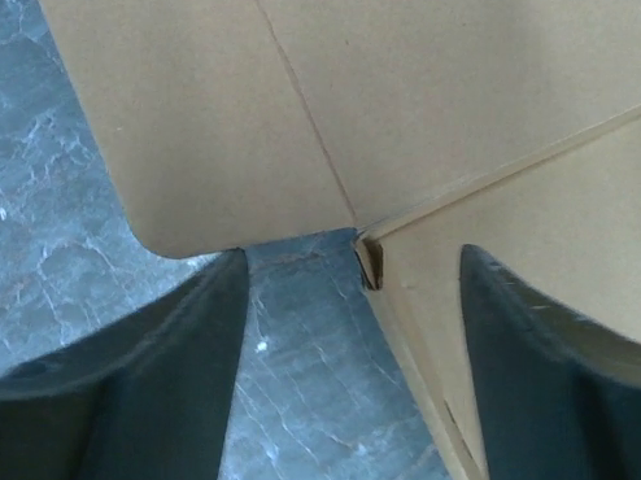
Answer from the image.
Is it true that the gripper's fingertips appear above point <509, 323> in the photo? Yep.
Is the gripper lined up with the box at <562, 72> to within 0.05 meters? Nope.
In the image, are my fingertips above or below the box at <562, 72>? Below.
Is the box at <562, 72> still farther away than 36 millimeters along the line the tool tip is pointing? Yep.
